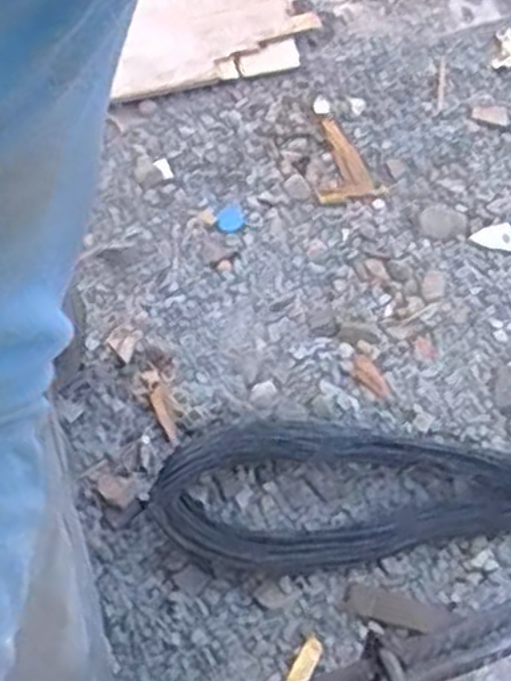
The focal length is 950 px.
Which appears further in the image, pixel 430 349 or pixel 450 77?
pixel 450 77

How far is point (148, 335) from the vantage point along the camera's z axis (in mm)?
822

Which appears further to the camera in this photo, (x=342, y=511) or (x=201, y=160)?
(x=201, y=160)

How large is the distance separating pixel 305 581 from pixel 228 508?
8.1 centimetres

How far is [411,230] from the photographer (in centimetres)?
87.2

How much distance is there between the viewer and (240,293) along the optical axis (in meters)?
0.853

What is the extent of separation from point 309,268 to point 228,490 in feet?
0.721

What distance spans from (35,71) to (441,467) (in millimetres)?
604

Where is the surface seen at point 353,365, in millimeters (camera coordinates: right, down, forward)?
(83, 20, 815)

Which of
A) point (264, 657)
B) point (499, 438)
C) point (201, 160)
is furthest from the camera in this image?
point (201, 160)

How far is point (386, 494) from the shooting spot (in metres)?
0.765

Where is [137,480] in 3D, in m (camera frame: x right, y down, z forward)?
(-0.093, 0.109, 0.767)

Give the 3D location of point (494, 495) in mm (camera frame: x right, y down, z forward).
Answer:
(184, 118, 750)

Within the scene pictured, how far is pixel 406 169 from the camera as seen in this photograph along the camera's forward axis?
90.9 cm

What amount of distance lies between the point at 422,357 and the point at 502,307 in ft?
0.297

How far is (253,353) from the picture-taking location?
2.704 feet

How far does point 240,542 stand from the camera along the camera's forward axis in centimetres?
74.4

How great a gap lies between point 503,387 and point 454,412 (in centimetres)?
5.1

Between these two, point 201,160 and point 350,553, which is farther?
point 201,160

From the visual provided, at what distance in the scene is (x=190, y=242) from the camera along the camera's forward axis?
87.2cm

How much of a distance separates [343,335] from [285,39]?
1.109 feet

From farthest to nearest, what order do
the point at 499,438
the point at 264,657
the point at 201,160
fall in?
the point at 201,160 → the point at 499,438 → the point at 264,657

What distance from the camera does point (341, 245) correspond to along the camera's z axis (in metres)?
0.870
